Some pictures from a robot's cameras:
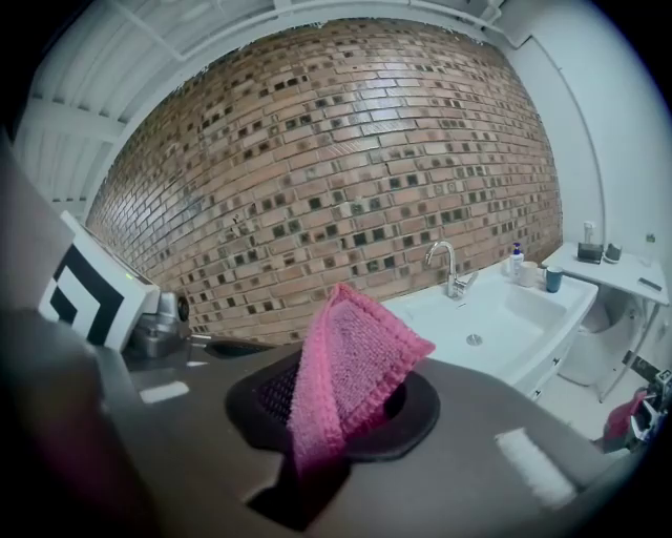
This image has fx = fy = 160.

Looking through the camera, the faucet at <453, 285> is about 56.7 cm away.
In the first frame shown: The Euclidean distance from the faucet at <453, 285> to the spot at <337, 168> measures 65.1 cm.
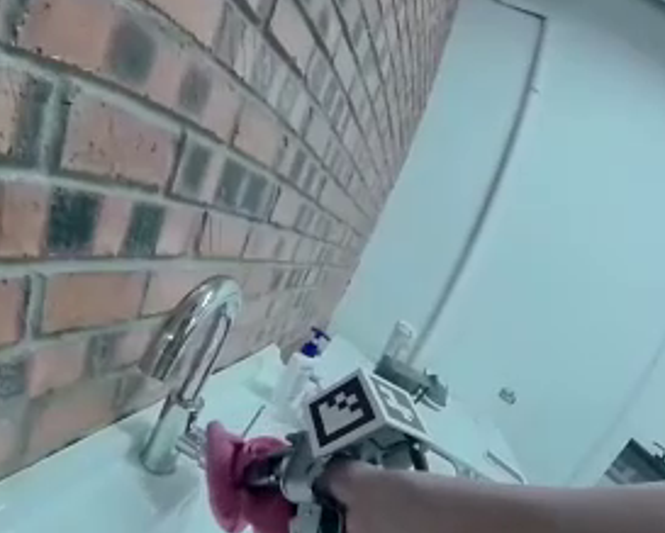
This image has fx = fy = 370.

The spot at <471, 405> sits 160.8 cm from the camera.
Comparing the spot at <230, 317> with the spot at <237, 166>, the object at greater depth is the spot at <237, 166>.
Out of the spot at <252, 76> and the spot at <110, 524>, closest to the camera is the spot at <110, 524>.
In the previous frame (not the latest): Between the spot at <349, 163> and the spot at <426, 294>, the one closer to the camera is the spot at <349, 163>.
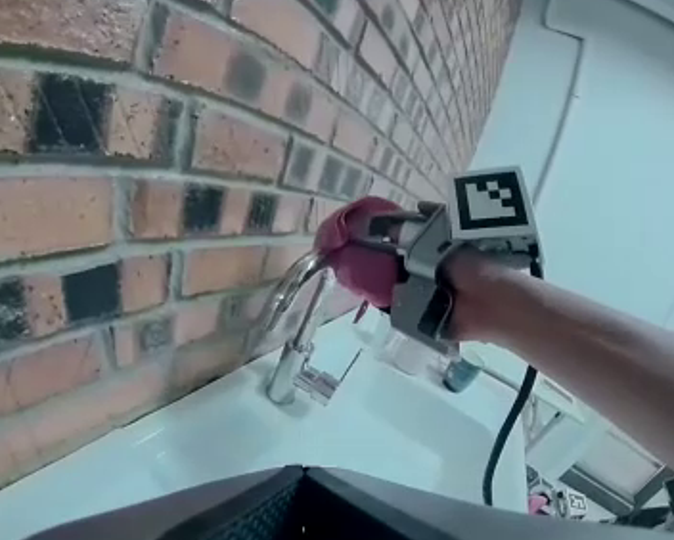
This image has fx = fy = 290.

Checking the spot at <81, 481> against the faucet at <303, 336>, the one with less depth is the spot at <81, 481>.
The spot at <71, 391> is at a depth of 16.5 cm.
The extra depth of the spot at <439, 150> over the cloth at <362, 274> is 56.2 cm.
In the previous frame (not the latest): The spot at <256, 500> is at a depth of 29.4 cm.
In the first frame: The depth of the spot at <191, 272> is 64.0 cm.
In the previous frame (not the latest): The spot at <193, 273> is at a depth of 39.2 cm.
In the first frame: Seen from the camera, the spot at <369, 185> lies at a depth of 55.8 cm.
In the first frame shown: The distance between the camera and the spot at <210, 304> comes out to 67.7 cm.
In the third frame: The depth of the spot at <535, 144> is 135.3 cm.
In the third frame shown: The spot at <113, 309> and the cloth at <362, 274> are 21.8 cm apart.
